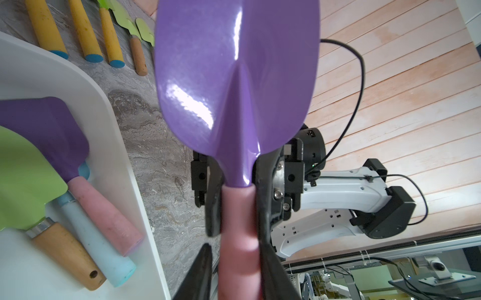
Query: Would pushing the shovel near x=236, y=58 to the right, as seen from the camera, move it toward the pink handle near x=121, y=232?
Result: no
Query: For someone facing the lens head-on, which arm, left or right, would have to reach across their body to touch the pink handle?
Result: left
Query: Does `assert z(the shovel) <= z(the pink handle)` pass, with z the distance along the camera's optical axis?
Result: yes
Query: If I tell someone to run a cable straight from the camera to one object, which needs less cable, the pink handle or the shovel?
Result: the shovel
